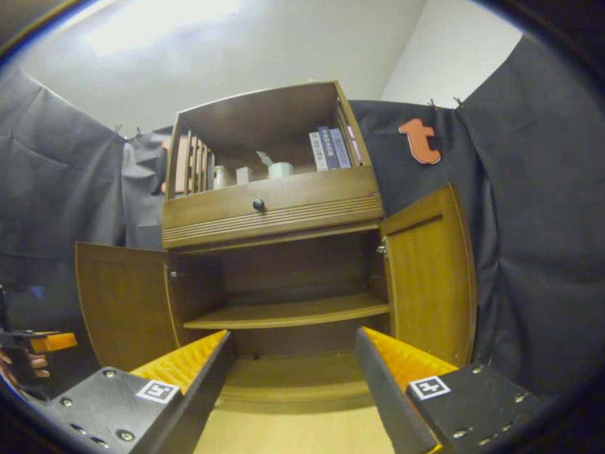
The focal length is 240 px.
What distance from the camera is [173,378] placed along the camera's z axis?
0.066m

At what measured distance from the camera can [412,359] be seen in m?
0.085

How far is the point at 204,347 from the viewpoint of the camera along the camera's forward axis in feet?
0.334

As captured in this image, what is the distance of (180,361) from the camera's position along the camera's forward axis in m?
0.082

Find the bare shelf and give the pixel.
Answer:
(291,312)

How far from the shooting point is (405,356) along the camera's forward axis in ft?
0.292

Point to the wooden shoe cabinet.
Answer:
[269,213]

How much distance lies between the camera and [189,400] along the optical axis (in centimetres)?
5.4

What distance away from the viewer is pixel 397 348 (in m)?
0.099

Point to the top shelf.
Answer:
(269, 163)
